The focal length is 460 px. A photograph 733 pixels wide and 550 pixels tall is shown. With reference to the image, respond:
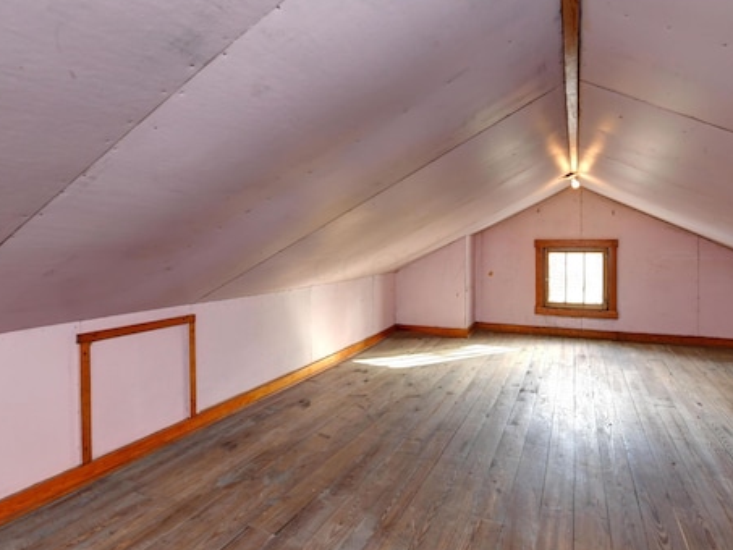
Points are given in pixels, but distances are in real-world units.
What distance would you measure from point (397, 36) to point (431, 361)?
4122 mm

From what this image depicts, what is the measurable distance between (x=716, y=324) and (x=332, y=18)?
6.21m

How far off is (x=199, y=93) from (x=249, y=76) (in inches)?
5.3

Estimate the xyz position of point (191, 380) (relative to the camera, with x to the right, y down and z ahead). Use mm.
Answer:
(-1178, 724, 3338)

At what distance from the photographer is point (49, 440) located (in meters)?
2.53

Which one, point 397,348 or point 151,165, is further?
point 397,348

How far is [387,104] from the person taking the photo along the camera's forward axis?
1.77 meters

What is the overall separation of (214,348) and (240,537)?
1.68m

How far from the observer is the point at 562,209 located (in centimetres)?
615

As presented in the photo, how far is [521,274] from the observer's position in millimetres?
6462

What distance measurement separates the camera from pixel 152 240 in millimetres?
2004

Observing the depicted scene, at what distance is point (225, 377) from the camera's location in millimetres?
3646

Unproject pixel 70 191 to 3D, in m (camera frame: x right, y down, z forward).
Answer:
(-0.83, -0.24, 1.41)

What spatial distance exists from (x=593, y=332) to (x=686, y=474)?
3870mm

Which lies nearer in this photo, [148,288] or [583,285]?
[148,288]

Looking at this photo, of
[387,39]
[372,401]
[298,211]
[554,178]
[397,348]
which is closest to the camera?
[387,39]

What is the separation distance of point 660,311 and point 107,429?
5987mm

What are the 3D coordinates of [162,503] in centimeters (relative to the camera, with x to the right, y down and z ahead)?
(-97, 111, 239)

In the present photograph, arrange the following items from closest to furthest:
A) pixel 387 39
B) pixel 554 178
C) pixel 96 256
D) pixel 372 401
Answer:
1. pixel 387 39
2. pixel 96 256
3. pixel 372 401
4. pixel 554 178

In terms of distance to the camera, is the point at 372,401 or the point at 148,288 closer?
the point at 148,288

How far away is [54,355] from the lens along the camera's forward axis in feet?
8.41

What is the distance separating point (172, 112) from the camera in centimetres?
125

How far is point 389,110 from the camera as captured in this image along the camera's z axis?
1829 mm
